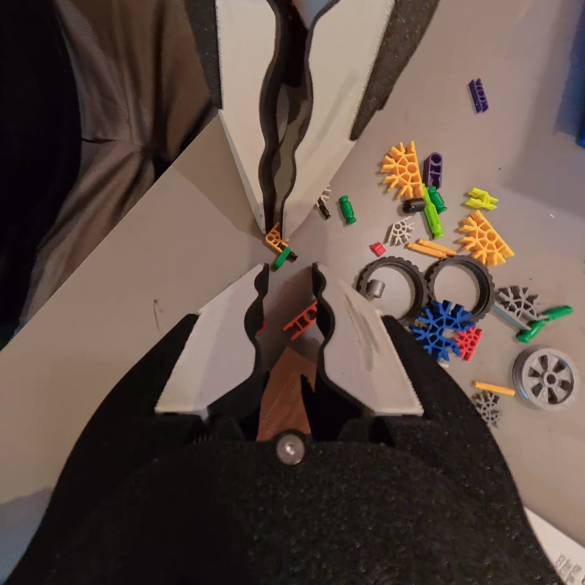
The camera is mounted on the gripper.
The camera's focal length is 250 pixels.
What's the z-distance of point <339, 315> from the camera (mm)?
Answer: 95 mm.
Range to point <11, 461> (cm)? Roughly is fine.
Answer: 14 cm.
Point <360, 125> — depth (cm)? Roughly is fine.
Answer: 10 cm.
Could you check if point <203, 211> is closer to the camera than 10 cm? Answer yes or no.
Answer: No.
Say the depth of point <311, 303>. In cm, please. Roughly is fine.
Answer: 16 cm.
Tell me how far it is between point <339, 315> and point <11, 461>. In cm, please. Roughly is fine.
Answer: 20 cm.
